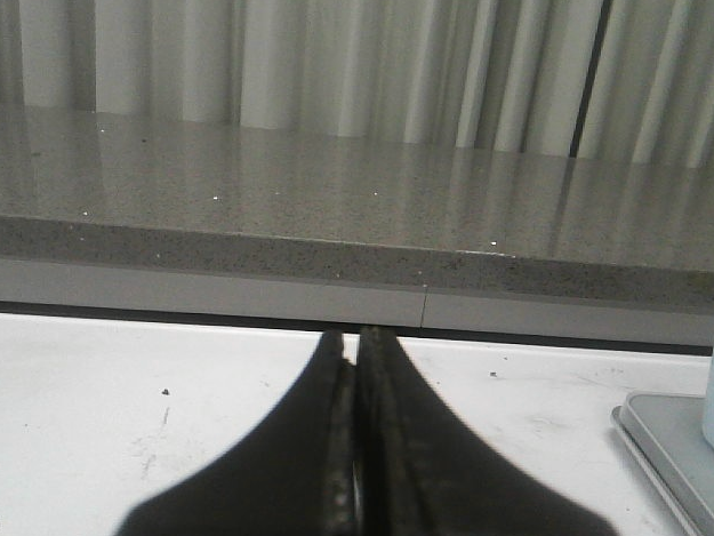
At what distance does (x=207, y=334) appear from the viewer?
52.8 cm

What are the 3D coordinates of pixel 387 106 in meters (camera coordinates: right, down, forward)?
(0.062, -0.326, 1.121)

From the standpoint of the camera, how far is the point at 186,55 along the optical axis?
1018mm

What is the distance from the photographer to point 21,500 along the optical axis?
33.2 cm

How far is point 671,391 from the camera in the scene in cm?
51.3

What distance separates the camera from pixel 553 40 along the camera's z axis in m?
1.08

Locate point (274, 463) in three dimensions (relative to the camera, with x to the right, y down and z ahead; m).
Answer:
(-0.010, 0.024, 0.071)

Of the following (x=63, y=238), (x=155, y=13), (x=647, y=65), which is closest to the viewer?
(x=63, y=238)

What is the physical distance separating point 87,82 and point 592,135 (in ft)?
3.28

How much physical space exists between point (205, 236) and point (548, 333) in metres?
0.35

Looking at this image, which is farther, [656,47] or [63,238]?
[656,47]

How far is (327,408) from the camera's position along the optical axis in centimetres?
8.8

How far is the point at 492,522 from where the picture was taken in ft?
0.19

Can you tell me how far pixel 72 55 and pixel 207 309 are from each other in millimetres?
764

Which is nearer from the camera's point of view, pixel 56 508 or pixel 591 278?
pixel 56 508

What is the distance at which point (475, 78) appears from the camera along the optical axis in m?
1.07

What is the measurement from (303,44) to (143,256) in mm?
698

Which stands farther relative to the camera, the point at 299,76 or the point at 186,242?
the point at 299,76

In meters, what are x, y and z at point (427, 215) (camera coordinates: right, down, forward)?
(0.080, -0.059, 0.628)

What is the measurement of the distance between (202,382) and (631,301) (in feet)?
1.34

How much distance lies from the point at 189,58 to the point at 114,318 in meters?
0.65

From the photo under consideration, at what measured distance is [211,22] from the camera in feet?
3.33

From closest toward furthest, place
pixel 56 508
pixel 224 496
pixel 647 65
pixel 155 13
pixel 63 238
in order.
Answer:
pixel 224 496 < pixel 56 508 < pixel 63 238 < pixel 155 13 < pixel 647 65
